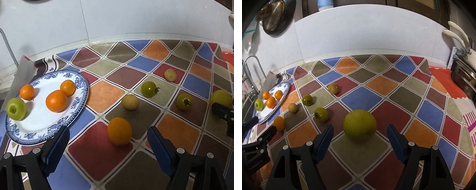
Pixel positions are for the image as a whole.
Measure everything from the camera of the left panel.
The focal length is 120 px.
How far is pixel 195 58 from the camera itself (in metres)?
0.311

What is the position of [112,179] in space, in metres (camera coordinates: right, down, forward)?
(-0.004, 0.101, 0.112)

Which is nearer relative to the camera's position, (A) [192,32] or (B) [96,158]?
(B) [96,158]

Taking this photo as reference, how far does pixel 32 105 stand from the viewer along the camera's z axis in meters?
0.211

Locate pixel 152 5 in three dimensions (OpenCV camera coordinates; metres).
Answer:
(0.113, -0.267, 0.256)

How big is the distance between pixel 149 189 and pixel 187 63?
326 millimetres

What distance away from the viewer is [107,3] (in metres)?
0.249

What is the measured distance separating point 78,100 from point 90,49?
184mm

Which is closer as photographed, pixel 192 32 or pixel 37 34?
pixel 37 34

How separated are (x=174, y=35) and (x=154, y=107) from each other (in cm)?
29.3

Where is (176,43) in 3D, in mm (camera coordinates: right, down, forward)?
(193, -164, 311)

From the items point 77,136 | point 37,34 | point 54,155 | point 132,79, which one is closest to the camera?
point 54,155

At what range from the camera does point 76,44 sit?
12.73 inches

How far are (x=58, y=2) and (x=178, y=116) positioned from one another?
0.403 m

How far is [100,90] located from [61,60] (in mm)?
196

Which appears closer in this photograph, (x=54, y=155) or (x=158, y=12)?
(x=54, y=155)

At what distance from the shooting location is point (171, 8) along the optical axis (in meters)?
0.261

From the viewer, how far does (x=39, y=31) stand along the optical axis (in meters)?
0.268

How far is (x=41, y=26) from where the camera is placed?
25.9cm

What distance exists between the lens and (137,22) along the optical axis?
0.297 meters

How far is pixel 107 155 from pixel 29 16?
0.429 metres

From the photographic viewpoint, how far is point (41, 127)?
0.548 ft

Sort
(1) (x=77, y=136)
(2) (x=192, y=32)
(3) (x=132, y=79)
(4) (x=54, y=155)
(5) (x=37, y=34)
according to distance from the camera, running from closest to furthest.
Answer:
(4) (x=54, y=155), (1) (x=77, y=136), (3) (x=132, y=79), (5) (x=37, y=34), (2) (x=192, y=32)
